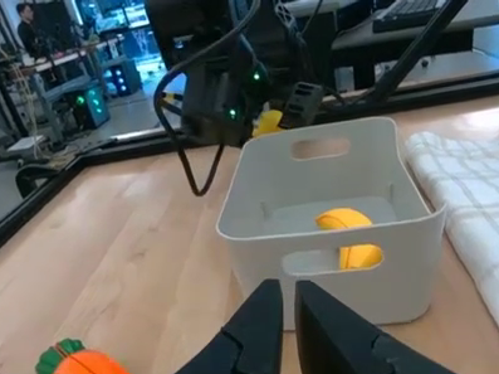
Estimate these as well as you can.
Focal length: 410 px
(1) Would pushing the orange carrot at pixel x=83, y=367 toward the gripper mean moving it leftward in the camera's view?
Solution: No
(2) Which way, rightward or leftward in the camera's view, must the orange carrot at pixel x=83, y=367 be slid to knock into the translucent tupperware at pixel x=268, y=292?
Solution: Rightward
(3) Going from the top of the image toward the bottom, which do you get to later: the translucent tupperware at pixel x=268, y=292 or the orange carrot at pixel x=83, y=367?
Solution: The orange carrot
